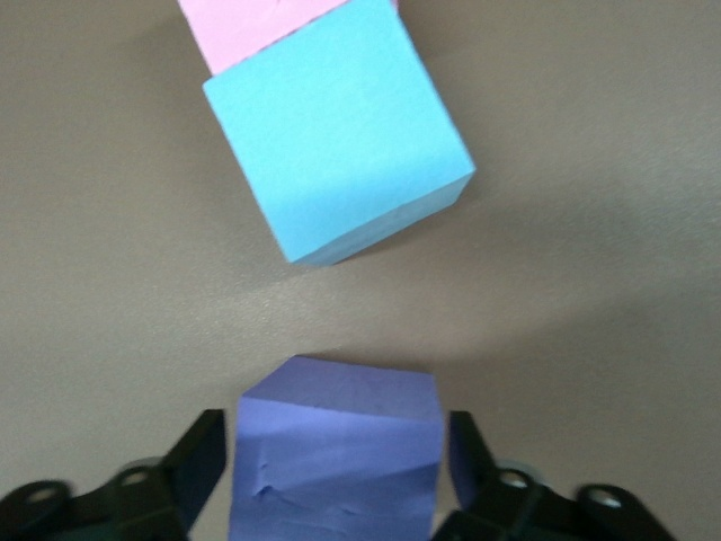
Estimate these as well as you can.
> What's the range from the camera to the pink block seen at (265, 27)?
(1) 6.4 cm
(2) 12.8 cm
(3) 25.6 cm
(2) 12.8 cm
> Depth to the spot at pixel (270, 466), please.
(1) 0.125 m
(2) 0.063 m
(1) 0.125 m
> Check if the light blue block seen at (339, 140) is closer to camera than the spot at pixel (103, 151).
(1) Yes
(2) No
(1) Yes
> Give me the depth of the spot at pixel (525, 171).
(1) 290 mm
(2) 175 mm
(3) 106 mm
(2) 175 mm
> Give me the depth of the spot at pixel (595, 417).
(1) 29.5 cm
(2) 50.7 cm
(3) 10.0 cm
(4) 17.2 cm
(4) 17.2 cm
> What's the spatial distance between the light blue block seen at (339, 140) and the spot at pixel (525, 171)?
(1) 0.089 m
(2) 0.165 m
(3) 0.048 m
(1) 0.089 m
